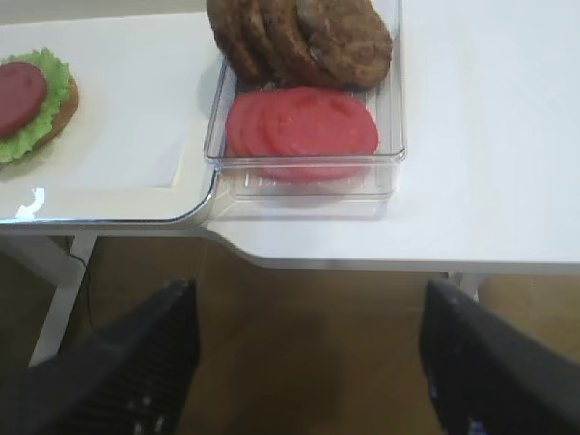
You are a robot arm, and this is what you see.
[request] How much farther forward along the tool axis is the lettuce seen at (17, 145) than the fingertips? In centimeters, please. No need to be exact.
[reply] around 26 centimeters
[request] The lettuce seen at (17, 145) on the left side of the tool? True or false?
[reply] true
